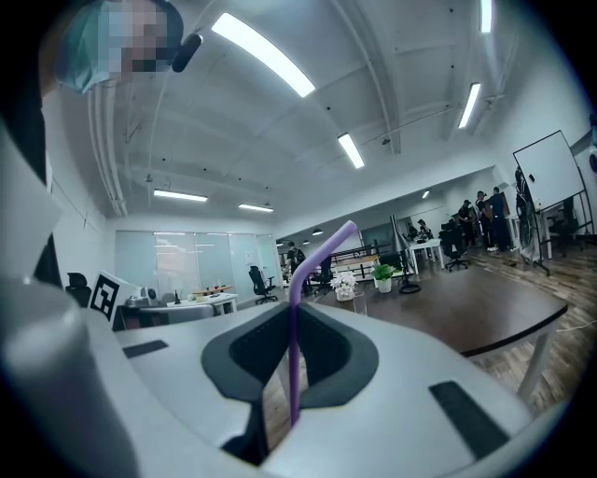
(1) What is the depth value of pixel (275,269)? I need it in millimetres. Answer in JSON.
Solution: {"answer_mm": 5687}
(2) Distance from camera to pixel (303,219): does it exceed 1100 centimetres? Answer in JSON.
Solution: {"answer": false}
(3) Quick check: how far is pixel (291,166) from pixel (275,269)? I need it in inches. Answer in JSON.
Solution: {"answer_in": 154.6}
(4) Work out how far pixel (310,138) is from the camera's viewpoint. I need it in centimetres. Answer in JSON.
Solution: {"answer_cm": 291.3}
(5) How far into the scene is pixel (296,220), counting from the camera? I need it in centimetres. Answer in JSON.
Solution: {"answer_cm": 551.3}
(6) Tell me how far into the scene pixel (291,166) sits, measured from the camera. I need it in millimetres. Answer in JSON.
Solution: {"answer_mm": 3889}
